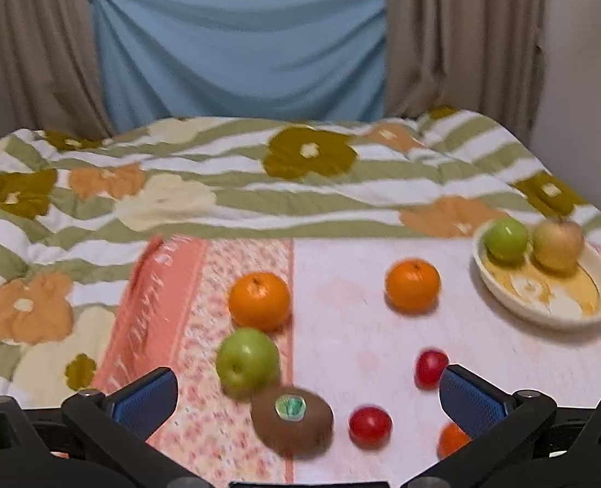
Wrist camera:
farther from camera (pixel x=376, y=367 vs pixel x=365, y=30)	Pixel x=365, y=30
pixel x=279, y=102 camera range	1.60 m
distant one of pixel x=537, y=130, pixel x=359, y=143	Pixel x=537, y=130
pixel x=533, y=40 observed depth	1.25 m
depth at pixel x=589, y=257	0.45 m
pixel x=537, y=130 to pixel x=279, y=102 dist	1.06 m
